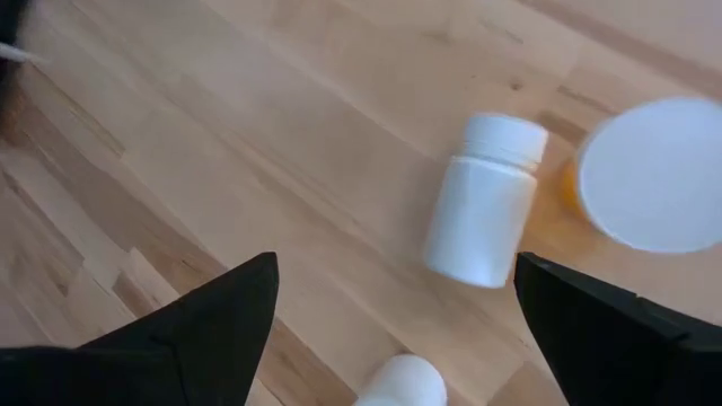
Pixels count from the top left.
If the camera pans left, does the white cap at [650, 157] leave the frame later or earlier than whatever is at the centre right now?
earlier
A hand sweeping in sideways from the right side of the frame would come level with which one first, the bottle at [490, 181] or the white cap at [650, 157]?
the white cap
